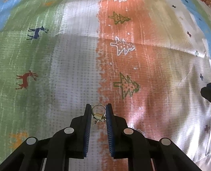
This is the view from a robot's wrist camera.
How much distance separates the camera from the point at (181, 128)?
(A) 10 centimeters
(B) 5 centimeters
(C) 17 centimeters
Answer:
C
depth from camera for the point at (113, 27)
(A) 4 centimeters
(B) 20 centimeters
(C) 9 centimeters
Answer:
B
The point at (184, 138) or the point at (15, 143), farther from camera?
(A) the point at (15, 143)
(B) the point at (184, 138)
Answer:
B
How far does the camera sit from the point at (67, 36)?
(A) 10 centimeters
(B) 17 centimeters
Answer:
B
